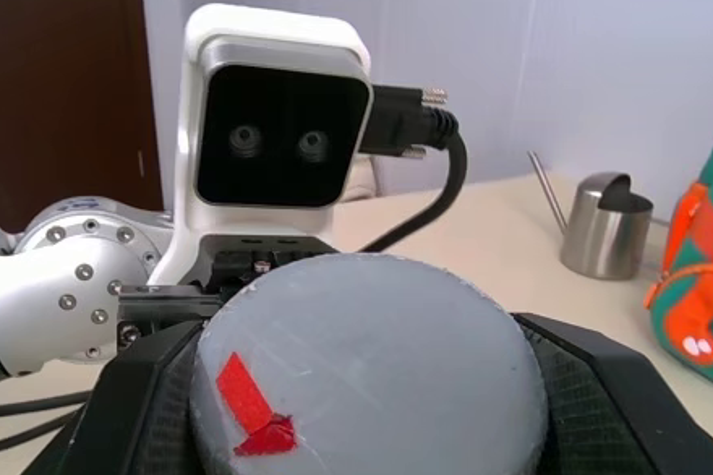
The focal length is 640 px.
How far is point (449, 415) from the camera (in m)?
0.079
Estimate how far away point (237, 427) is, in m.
0.078
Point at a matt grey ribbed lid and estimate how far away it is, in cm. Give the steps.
Position in the image: (404, 376)
Endpoints: (193, 411), (545, 411)
Size in pixels = 545 - 193 = 352 px
Physical size ≈ 4.5 cm
Distance from the camera = focal length × physical size / size in pixels = 640 × 4.5 / 352 = 8.2 cm
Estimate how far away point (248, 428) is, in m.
0.077
